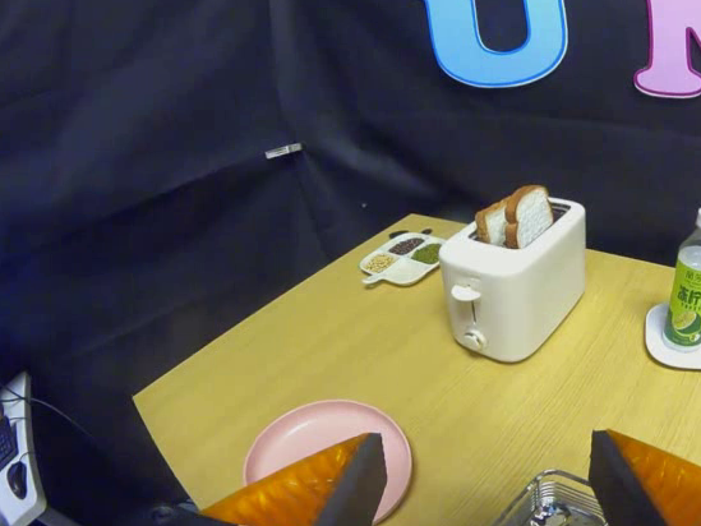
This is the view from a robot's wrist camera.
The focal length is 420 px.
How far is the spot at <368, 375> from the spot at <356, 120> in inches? ~28.9 inches.
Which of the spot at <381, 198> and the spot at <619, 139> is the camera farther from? The spot at <381, 198>.
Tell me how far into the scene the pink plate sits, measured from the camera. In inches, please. ~18.7 inches.
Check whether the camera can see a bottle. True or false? True.
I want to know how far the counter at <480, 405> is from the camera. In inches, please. ~17.6 inches.
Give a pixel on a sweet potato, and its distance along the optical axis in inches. Can't see any sweet potato.
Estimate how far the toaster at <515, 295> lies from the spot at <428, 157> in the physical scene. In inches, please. ~21.9 inches.
